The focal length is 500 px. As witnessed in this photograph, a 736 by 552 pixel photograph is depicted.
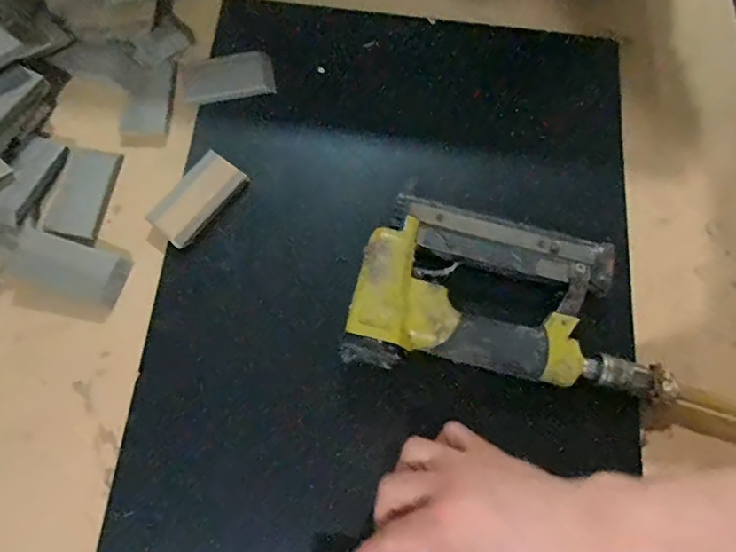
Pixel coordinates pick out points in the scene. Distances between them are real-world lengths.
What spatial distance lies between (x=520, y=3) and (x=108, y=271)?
46.4cm

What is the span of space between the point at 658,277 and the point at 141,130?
45.3 centimetres

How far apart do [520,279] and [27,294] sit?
0.39 meters

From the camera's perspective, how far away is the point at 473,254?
385 millimetres

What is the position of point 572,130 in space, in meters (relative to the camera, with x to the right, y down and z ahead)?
(0.178, -0.126, 0.432)

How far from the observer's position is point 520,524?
27.3cm

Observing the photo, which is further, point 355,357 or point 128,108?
point 128,108

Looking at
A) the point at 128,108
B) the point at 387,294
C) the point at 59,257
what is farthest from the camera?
the point at 128,108

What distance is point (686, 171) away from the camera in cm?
43.2

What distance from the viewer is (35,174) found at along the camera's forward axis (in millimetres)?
413

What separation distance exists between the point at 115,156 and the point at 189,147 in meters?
0.06

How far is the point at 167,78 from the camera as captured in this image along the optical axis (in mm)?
441

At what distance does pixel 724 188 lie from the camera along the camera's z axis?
429mm

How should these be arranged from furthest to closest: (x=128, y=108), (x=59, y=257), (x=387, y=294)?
(x=128, y=108) > (x=59, y=257) > (x=387, y=294)

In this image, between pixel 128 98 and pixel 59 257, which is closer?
pixel 59 257

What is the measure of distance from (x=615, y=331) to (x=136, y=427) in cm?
36.5

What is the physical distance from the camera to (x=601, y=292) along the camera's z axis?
0.38 metres

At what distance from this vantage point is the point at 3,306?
1.285ft

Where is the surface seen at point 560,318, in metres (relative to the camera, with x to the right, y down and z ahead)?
(0.142, 0.031, 0.365)

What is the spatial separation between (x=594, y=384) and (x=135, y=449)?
341mm

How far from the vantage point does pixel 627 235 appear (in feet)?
1.36

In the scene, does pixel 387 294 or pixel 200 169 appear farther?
pixel 200 169

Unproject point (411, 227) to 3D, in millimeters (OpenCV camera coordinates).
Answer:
(33, -37, 377)
